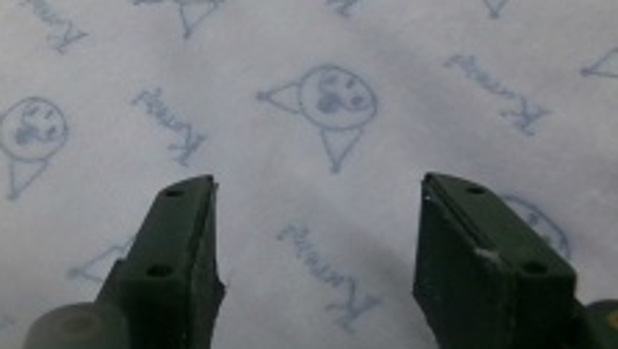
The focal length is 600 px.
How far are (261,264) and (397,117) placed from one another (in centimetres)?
5.2

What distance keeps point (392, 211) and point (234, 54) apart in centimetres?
6.4

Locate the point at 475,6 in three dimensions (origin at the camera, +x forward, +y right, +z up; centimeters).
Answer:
(17.3, 4.6, 4.7)

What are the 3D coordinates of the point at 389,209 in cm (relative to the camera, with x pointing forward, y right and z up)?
(14.7, 1.9, -0.8)

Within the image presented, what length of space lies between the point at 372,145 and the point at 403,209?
0.019 m

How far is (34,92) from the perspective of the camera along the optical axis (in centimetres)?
17.0

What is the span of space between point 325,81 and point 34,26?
9.4cm

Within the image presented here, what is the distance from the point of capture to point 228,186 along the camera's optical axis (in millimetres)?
152

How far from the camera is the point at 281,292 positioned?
13.9cm

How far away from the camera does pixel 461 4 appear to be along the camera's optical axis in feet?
0.570

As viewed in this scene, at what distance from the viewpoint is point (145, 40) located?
176 millimetres

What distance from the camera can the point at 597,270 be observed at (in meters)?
0.137

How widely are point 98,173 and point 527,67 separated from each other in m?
0.116

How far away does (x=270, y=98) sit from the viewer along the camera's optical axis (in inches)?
6.42

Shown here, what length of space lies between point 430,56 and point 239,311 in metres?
0.085

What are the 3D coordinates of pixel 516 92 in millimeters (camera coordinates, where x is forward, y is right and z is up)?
(159, 53, 21)

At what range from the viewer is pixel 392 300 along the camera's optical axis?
0.137 metres

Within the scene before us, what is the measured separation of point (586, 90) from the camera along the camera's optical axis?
15.8 centimetres
